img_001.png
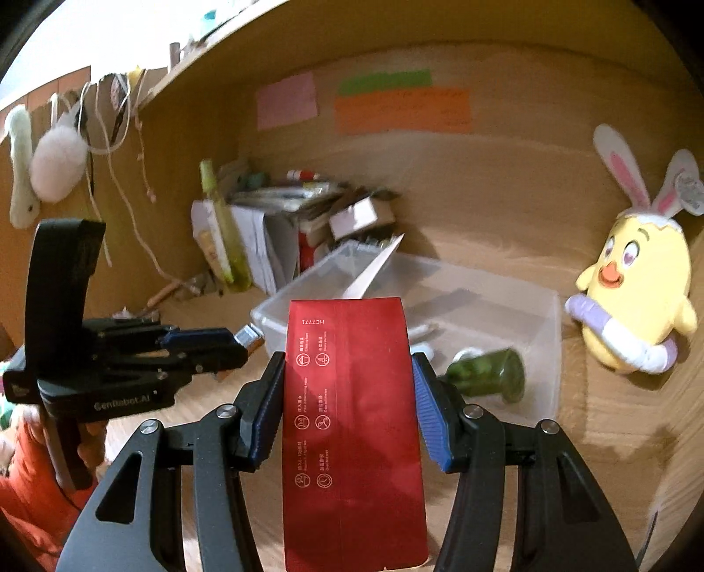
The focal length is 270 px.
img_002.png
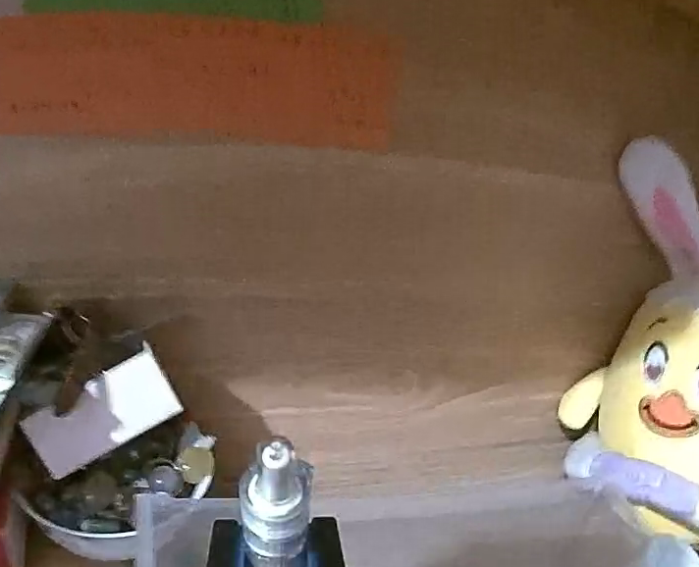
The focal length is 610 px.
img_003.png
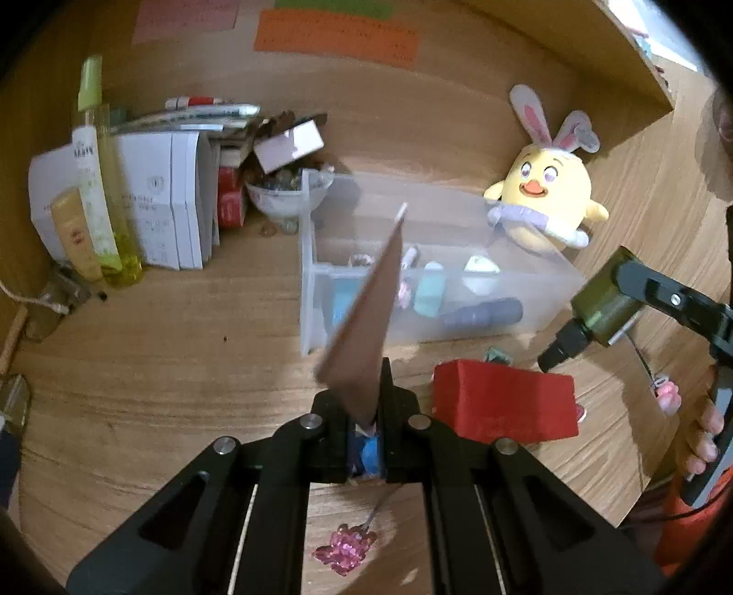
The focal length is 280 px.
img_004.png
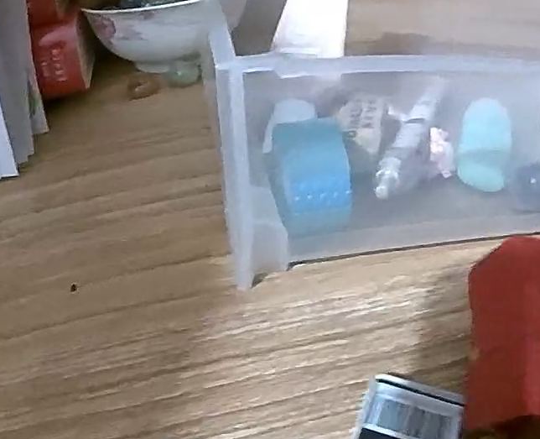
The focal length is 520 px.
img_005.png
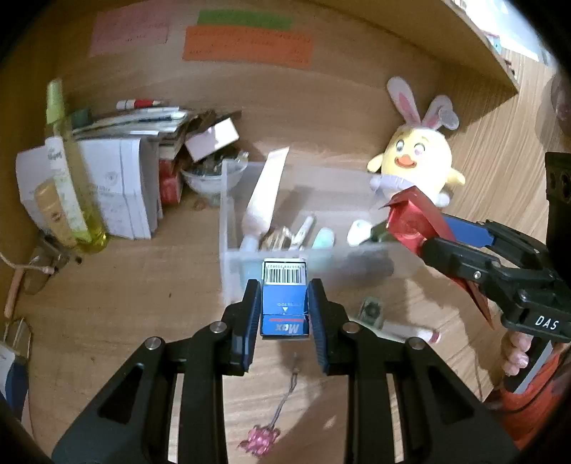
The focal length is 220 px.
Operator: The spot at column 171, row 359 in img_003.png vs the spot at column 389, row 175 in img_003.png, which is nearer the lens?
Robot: The spot at column 171, row 359 in img_003.png, by the look of it.
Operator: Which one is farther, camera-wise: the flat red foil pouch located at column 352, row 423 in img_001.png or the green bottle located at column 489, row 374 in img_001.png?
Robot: I think the green bottle.
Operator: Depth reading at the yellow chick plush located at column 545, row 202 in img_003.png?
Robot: 324 millimeters from the camera.
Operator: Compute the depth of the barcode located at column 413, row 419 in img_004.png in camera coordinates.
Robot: 122 millimeters, roughly.
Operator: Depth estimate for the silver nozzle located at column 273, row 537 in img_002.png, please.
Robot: 99 millimeters from the camera.
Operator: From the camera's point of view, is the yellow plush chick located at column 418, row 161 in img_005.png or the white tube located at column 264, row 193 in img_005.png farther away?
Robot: The yellow plush chick lies farther out.
